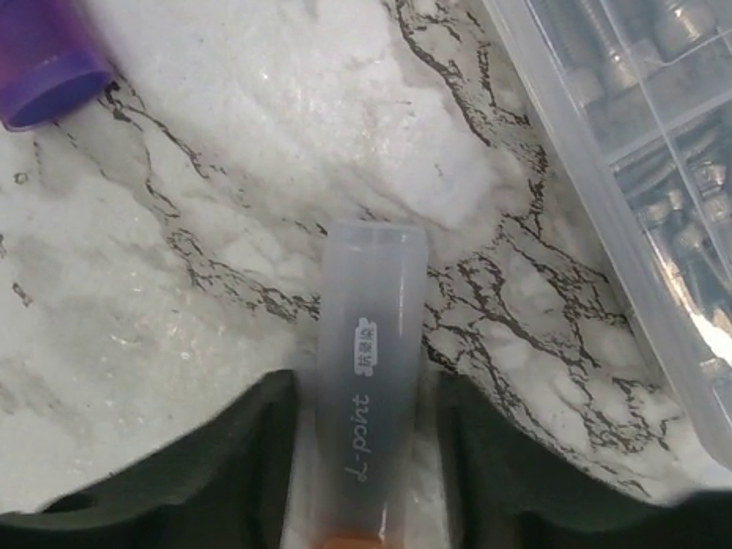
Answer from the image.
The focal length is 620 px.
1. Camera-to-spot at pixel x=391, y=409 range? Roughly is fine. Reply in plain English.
Maybe 14 cm.
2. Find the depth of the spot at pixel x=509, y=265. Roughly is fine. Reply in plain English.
That's 14 cm.
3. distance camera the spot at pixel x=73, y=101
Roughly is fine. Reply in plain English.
Close to 14 cm.
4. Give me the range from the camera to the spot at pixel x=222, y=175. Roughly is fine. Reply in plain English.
I'd say 15 cm.
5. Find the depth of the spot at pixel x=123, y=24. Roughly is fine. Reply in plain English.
Roughly 15 cm from the viewpoint.
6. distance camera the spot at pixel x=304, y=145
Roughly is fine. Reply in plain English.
It's 15 cm away.
